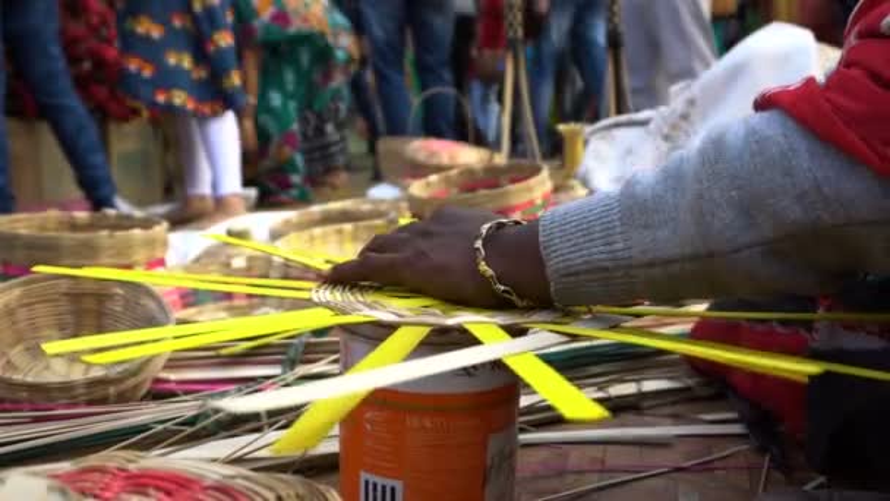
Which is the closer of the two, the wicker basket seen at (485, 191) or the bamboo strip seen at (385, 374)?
the bamboo strip
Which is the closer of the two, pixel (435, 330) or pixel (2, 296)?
pixel (435, 330)
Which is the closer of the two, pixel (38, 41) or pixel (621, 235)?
pixel (621, 235)
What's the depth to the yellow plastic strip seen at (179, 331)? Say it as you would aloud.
one hundred twenty-eight centimetres
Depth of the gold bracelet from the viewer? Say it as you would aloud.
one hundred thirty-six centimetres
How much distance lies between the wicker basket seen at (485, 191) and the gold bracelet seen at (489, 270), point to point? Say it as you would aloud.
one hundred five centimetres
